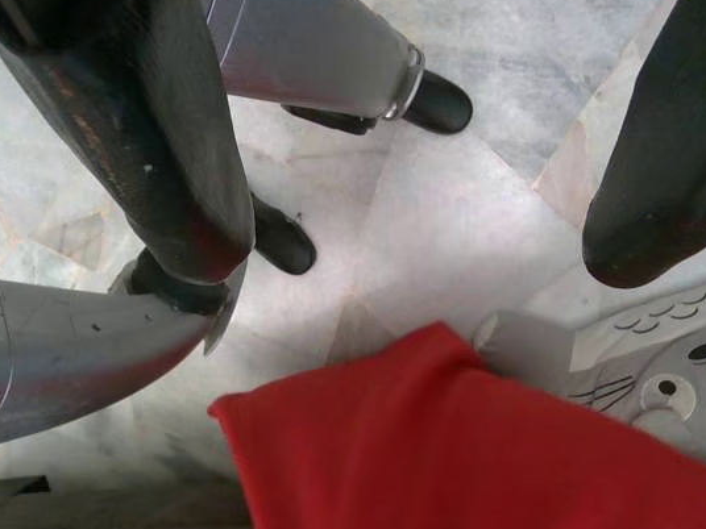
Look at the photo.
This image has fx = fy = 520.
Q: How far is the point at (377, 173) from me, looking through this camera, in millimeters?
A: It's about 690 millimeters away.
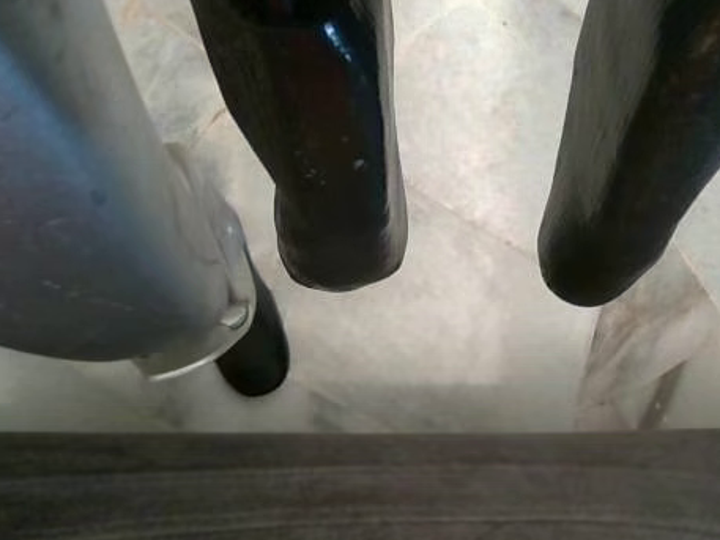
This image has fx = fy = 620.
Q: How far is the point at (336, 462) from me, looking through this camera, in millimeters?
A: It's about 274 millimeters away.
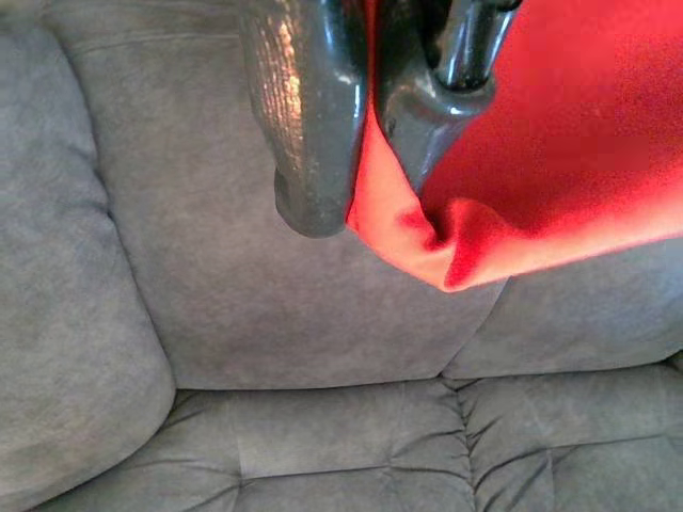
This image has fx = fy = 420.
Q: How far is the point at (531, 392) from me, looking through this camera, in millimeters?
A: It's about 802 millimeters away.
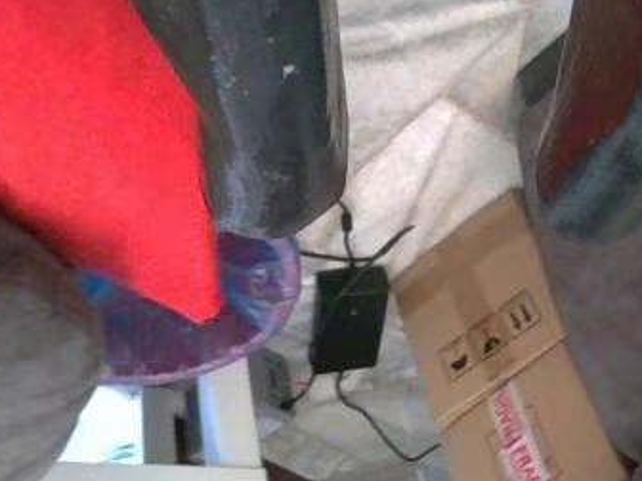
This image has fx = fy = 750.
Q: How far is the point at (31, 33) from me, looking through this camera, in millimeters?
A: It's about 261 millimeters away.
